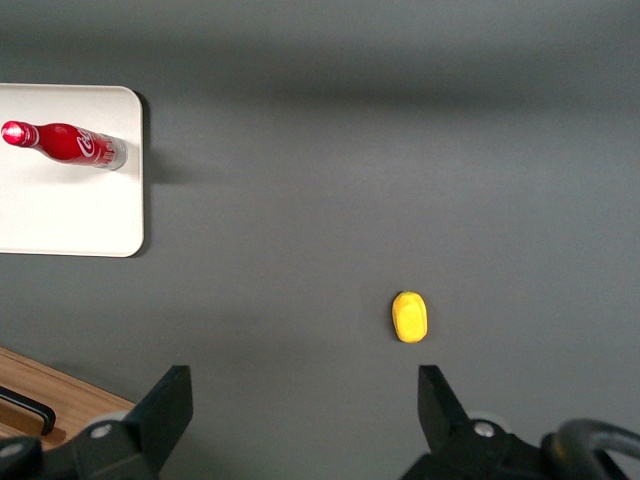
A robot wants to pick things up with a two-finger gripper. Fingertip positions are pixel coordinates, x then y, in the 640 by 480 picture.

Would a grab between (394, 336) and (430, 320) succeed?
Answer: Yes

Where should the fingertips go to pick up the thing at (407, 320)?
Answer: [[385, 315], [430, 313]]

